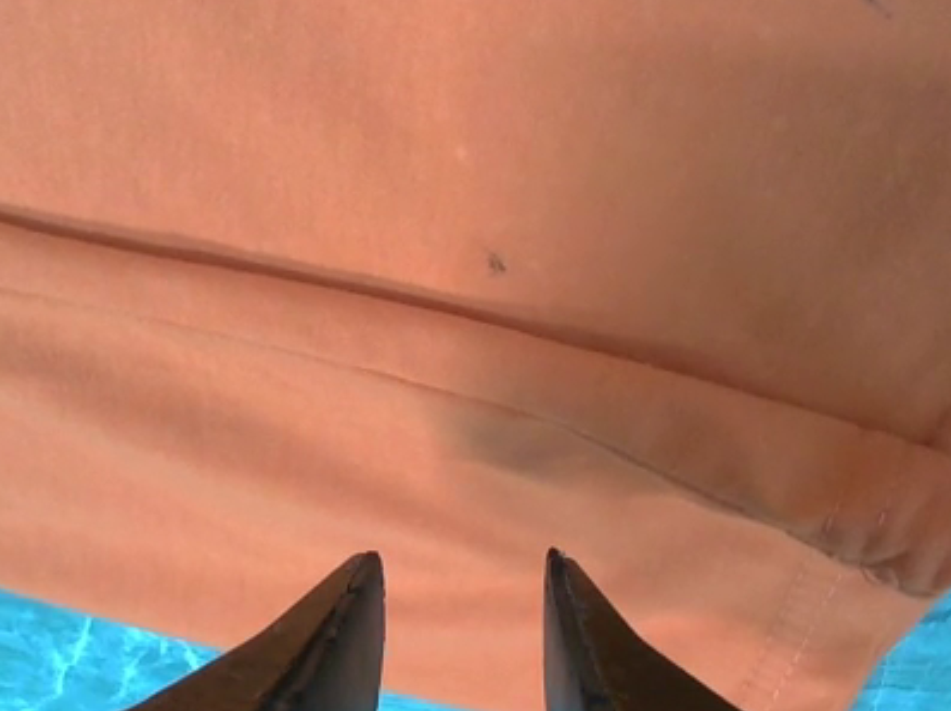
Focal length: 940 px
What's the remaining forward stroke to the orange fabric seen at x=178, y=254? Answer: 3.9cm
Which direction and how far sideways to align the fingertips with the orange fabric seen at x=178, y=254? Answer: 4.5cm left
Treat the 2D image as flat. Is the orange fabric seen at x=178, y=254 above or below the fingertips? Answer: above
